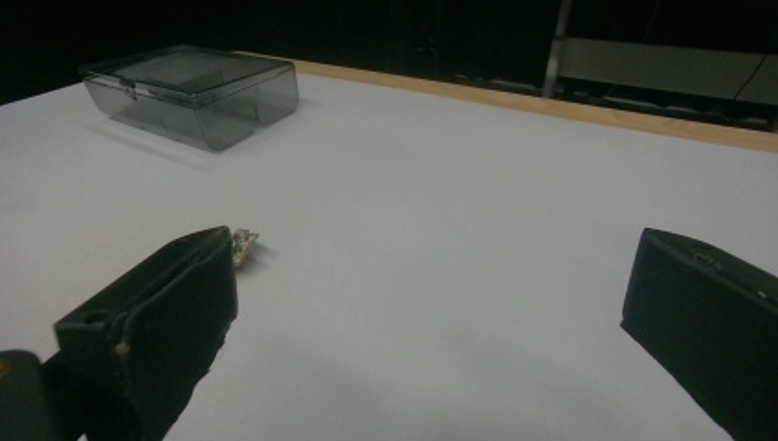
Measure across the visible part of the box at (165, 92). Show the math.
Actual span ≈ 20.8 cm
Endpoints: (85, 81), (290, 111)
Span in the image = √((290 - 85)² + (111 - 81)²) = 207 px
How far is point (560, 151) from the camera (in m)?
0.342
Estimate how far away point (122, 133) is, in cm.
39.9
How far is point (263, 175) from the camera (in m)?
0.324
